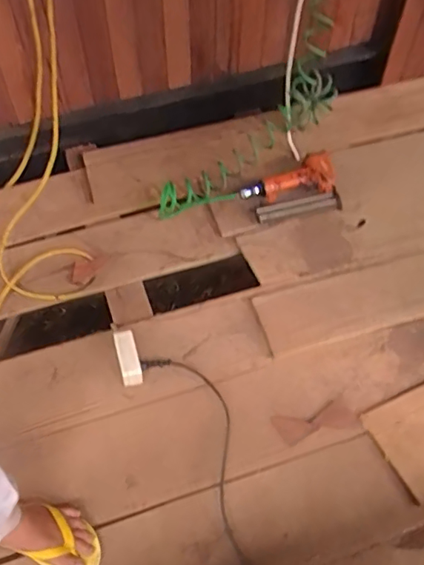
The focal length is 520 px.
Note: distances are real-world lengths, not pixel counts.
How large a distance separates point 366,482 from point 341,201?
666mm

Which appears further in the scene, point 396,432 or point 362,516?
point 396,432

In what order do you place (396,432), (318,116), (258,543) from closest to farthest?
(258,543) < (396,432) < (318,116)

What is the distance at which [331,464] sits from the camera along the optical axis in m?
0.94

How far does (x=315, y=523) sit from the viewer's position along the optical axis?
87.7cm

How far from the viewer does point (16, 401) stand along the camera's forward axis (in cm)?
101.3

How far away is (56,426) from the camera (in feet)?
3.23

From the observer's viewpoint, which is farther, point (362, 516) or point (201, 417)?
point (201, 417)

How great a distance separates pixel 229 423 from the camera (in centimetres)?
99.4

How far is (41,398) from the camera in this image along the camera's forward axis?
1025 millimetres

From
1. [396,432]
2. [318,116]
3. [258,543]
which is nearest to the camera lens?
[258,543]

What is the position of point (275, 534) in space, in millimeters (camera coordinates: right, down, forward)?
(110, 445, 864)

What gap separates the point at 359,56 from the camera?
5.079 ft

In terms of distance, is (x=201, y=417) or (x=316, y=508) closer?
(x=316, y=508)

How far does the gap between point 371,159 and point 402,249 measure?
28.3 centimetres

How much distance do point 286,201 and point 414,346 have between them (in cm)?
47.0

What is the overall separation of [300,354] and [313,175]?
48.0cm

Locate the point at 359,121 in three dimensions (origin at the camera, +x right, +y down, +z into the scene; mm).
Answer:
(397, -420, 1498)

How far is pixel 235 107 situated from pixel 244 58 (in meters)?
0.17

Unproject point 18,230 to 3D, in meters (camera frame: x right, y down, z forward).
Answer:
(-0.487, -0.120, 1.304)

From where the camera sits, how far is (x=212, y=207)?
131.5cm

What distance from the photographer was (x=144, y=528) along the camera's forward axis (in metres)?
0.87

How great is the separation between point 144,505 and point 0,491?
0.891 feet
